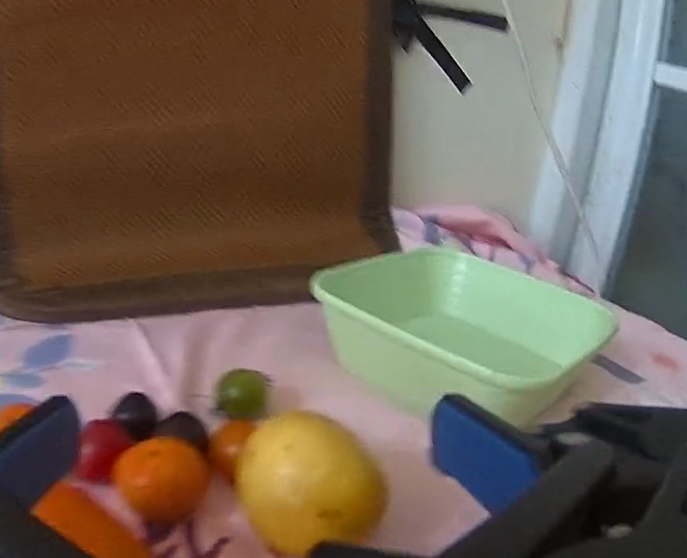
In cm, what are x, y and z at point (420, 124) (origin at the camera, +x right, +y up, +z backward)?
(8.3, 16.2, -62.1)

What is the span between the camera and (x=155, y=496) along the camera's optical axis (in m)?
0.229

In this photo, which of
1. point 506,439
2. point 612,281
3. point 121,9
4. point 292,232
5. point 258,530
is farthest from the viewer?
point 612,281

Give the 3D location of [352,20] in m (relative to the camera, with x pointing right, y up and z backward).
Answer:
(0.013, 0.233, -0.512)

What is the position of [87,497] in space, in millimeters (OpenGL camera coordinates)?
(-81, -72, -173)

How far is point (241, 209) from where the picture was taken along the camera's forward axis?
52.7cm

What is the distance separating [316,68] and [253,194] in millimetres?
127

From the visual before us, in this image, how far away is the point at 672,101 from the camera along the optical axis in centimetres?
58.1

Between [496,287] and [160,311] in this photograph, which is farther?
[496,287]

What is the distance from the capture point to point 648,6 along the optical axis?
0.572 meters

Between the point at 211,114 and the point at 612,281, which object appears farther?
the point at 612,281

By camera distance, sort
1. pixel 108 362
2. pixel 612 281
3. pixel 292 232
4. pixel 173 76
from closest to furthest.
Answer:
pixel 108 362
pixel 173 76
pixel 292 232
pixel 612 281

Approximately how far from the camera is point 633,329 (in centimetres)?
52.0

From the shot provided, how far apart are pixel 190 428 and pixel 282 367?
0.117 m

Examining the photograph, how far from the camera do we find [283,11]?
0.478 metres

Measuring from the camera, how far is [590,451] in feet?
0.307

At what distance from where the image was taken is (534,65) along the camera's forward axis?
67.4 centimetres

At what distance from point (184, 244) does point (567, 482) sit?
0.456 metres

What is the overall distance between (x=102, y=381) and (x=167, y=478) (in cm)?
12.1

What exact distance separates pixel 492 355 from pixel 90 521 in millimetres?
337

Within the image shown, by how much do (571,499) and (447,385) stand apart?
9.91 inches

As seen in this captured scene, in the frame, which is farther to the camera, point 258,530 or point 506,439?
point 258,530

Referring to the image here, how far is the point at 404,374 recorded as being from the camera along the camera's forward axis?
0.350m
